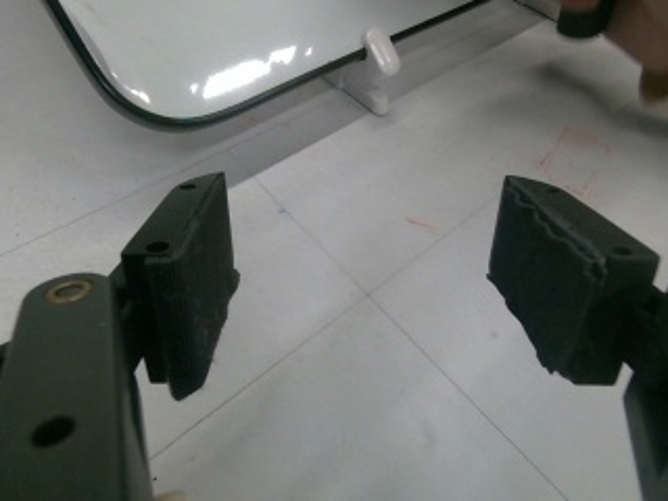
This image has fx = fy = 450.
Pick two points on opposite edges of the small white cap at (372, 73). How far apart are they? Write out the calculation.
Physical size: about 3.4 cm
Edge pixels: (352, 99), (394, 46)
Apparent size = sqrt((394 - 352)^2 + (99 - 46)^2) = 68 px
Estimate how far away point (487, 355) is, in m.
0.16
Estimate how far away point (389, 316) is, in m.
0.17
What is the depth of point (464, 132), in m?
0.23
